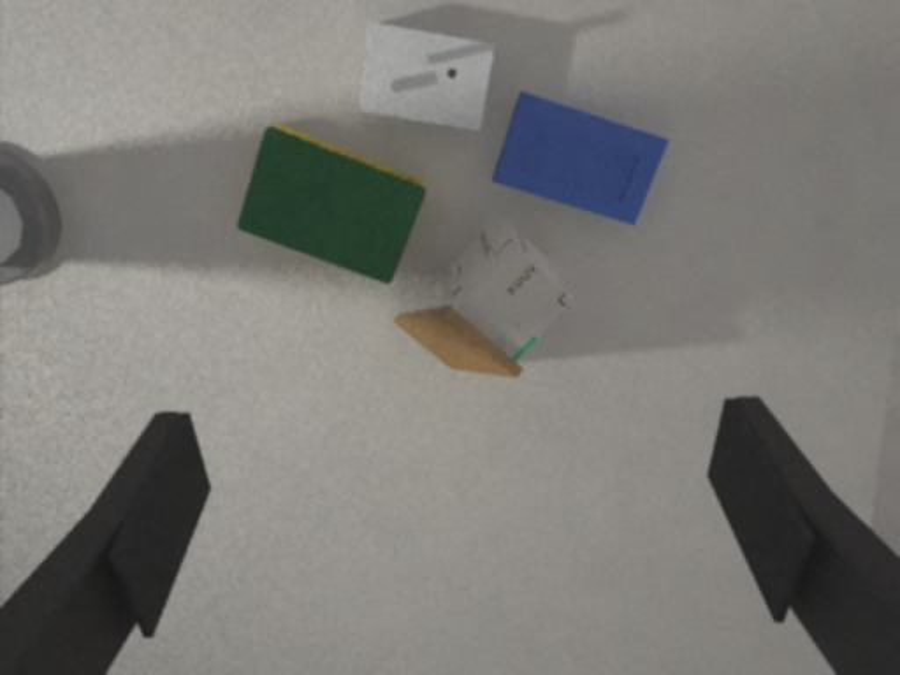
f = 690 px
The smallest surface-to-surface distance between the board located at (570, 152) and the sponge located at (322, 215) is 1.7 inches.
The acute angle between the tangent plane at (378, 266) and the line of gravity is 90 degrees.
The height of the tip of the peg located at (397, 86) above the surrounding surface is 0.6 inches.
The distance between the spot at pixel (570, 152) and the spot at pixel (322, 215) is 6.5 inches.
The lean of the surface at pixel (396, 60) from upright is 90 degrees.
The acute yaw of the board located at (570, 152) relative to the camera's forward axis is 69 degrees.
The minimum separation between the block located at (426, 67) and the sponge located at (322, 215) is 1.2 inches.
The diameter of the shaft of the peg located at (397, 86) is 0.3 inches.
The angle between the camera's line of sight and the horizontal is 68 degrees.
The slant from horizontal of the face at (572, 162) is 0 degrees.
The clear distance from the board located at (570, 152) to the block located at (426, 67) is 0.8 inches.
